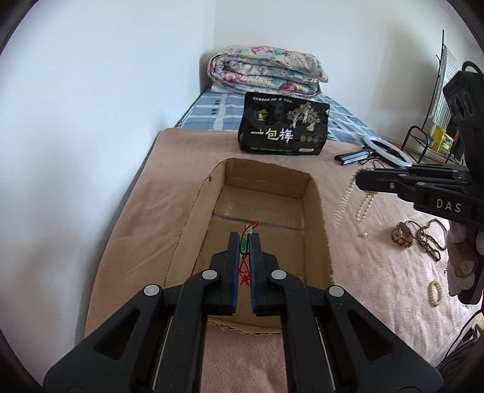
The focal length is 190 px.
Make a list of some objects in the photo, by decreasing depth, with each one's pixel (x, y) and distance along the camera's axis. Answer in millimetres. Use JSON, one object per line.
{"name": "folded floral quilt", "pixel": [238, 69], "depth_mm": 891}
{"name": "black snack bag", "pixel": [270, 124], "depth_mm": 420}
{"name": "cardboard box", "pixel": [285, 202], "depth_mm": 334}

